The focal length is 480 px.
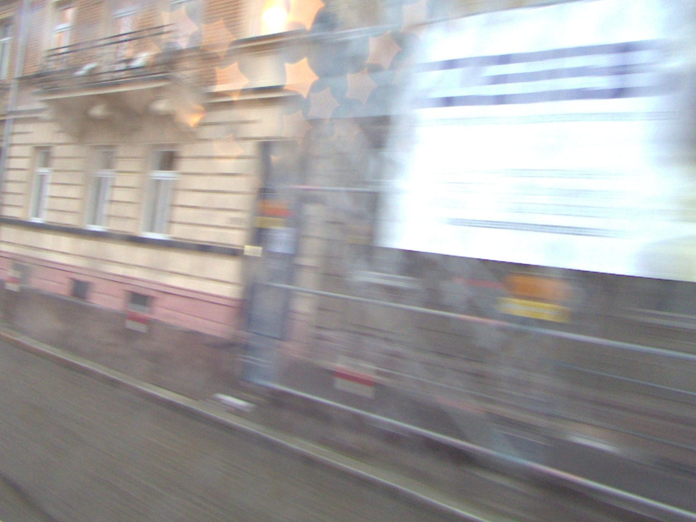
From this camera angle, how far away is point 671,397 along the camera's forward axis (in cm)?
528

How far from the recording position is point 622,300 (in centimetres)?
551

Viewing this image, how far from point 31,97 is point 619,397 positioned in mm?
14235

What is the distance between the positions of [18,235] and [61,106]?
149 inches

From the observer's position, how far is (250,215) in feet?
27.4

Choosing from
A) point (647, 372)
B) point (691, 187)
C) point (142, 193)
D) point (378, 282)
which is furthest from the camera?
point (142, 193)

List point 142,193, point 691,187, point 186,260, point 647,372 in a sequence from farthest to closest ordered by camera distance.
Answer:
1. point 142,193
2. point 186,260
3. point 647,372
4. point 691,187

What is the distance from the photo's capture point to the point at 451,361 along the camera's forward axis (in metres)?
6.33

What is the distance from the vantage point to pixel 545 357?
590cm

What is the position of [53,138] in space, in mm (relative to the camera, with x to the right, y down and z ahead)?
(-7152, -2867, 11309)

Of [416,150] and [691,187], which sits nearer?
[691,187]

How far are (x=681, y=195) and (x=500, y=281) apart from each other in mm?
2962

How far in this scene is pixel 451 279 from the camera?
6446 mm

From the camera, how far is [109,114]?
932 cm

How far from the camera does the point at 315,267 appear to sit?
735cm

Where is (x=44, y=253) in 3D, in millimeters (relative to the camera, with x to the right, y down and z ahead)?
(-7344, -173, 11220)

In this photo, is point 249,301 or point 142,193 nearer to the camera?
point 249,301

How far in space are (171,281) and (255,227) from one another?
81.6 inches

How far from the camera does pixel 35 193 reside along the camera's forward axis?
1197cm

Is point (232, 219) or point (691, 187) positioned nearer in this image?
point (691, 187)

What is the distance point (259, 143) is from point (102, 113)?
349cm

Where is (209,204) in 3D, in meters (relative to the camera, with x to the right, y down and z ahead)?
(-2.58, -1.02, 8.74)

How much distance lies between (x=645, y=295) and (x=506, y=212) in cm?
310
